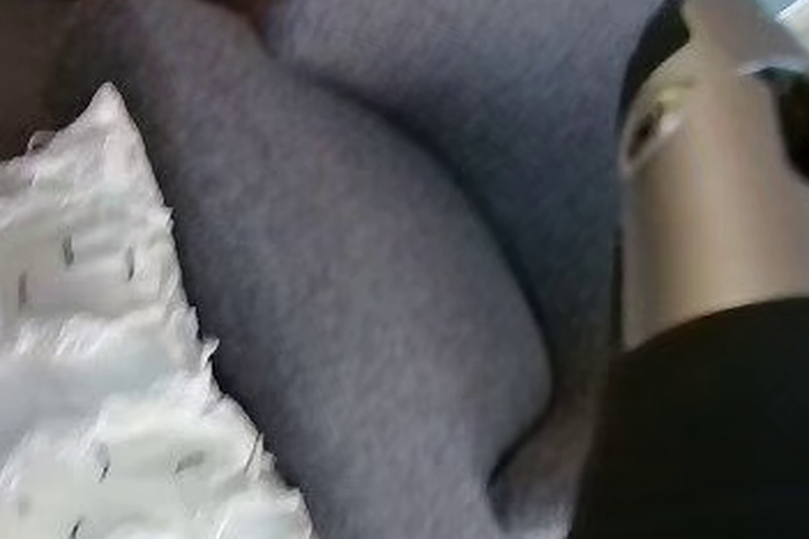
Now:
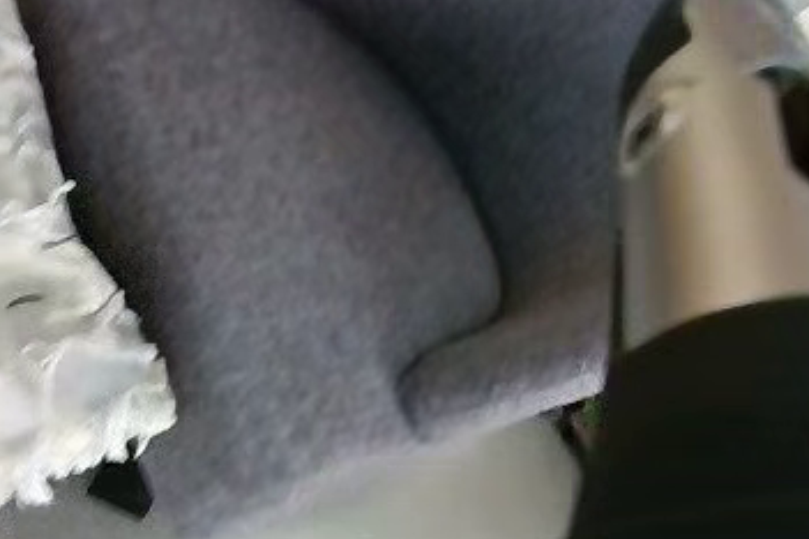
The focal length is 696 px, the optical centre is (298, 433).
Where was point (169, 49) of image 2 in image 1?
[282, 197]
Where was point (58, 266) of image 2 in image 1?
[215, 427]
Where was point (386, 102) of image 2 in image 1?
[443, 197]
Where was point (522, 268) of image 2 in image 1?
[572, 348]
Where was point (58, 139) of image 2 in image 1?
[187, 286]
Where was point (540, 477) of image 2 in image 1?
hidden
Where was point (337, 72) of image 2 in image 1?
[404, 178]
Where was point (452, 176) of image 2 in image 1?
[502, 259]
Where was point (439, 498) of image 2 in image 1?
out of view
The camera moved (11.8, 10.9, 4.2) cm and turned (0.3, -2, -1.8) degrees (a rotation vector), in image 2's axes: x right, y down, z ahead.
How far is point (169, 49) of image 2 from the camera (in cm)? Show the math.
In image 1: (282, 197)
Lens distortion: small
Corrected for the turn = (282, 197) rotated by (-0.3, 2, 1.8) degrees = (314, 201)
Disparity in y = 201 - 49 = 152 px
Pixels from centre = 201 - 433 = -232 px
Depth = (focal length · move down - pixels from centre · move ahead) / disparity = (696 · 10.9 - (-232) · 4.2) / 152 = (7586.4 - (-974.4)) / 152 = 8560.8 / 152 = 56.3 cm
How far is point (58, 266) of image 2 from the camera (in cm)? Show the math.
In image 1: (215, 427)
Lens distortion: small
Corrected for the turn = (215, 427) rotated by (-0.3, 2, 1.8) degrees = (240, 428)
Disparity in x = 240 - 58 = 182 px
Pixels from centre = 240 - 298 = -58 px
Depth = (focal length · move right - pixels from centre · move ahead) / disparity = (696 · 11.8 - (-58) · 4.2) / 182 = (8212.8 - (-243.6)) / 182 = 8456.4 / 182 = 46.5 cm
